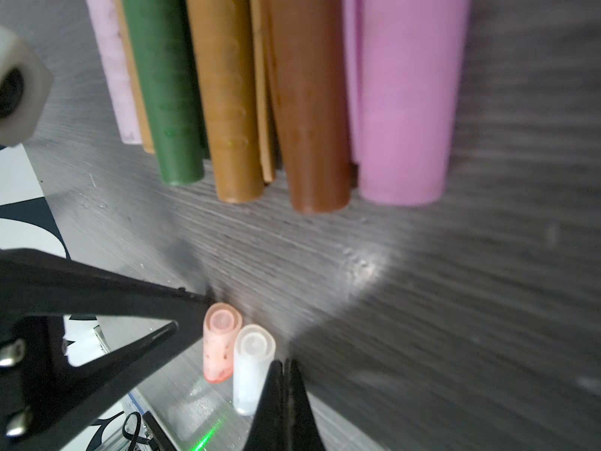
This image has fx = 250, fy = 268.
From the camera, how far is point x=26, y=160? Answer: Around 34 cm.
What is the true 3D distance from point x=576, y=71 to point x=36, y=344? Answer: Looks like 15 cm.
What depth would a depth sensor at the camera report for point x=373, y=399? Answer: Maybe 8 cm.
Range to point x=36, y=344? Answer: The camera is 8 cm from point x=36, y=344.
How far from the camera would you say point x=19, y=130 is? Answer: About 9 cm from the camera.
